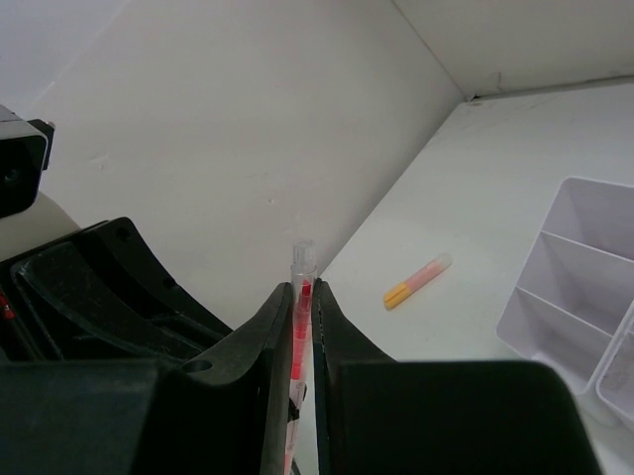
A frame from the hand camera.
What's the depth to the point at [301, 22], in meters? Roughly 0.701 m.
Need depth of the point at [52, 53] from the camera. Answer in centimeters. Roughly 57.9 cm.
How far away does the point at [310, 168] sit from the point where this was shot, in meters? Roughly 0.767 m.
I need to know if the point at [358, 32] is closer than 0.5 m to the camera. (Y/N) N.
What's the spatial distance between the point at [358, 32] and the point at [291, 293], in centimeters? Roughly 75.0 cm.
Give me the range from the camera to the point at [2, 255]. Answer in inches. Roughly 6.1 in.
